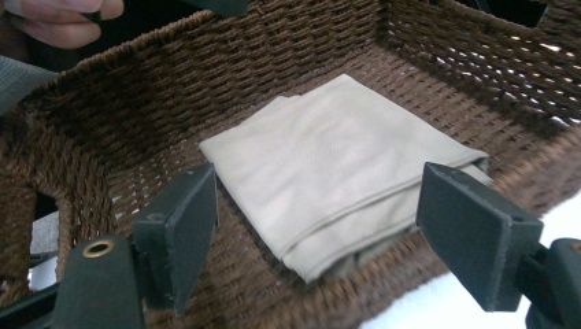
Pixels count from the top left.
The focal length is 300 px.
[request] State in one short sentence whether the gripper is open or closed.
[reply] The gripper is open.
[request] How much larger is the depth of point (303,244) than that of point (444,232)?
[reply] approx. 10.5 centimetres
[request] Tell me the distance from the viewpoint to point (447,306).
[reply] approx. 18.9 centimetres
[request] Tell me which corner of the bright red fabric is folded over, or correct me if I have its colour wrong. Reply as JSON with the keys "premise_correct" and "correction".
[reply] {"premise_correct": false, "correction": "The fabric is not bright red; it is a pale beige or off-white colour."}
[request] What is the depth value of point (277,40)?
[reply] approx. 31.1 centimetres
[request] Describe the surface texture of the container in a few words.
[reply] Woven, wicker-like strands
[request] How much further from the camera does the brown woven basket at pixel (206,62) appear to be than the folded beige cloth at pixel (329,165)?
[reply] approx. 5.4 centimetres
